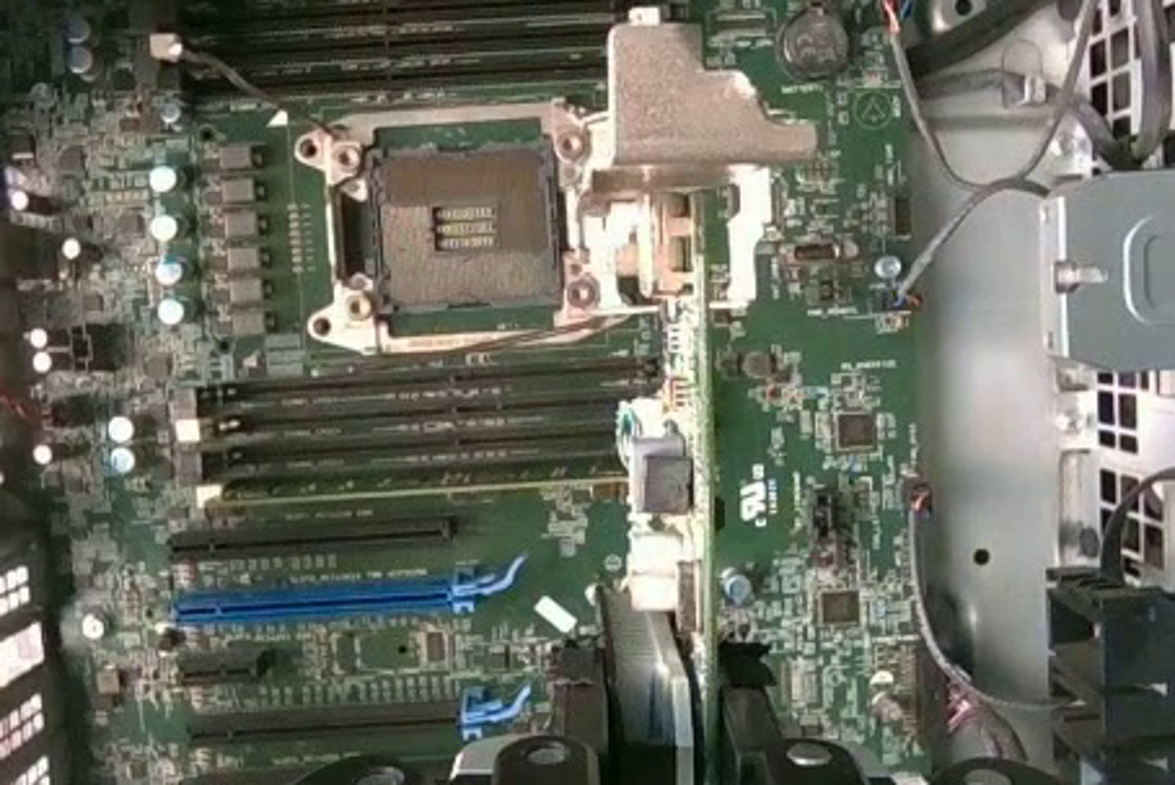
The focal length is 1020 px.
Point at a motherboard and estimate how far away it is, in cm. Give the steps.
Location: (464, 319)
Edge pixels: (12, 417), (910, 342)
Size in pixels = sqrt((910 - 12)**2 + (417 - 342)**2) = 901 px
Actual size ~ 28.5 cm
Depth = focal length * actual size / size in pixels = 1020 * 28.5 / 901 = 32.3 cm
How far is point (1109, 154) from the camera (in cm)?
27.2
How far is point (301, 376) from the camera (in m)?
0.32
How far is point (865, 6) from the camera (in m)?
0.32
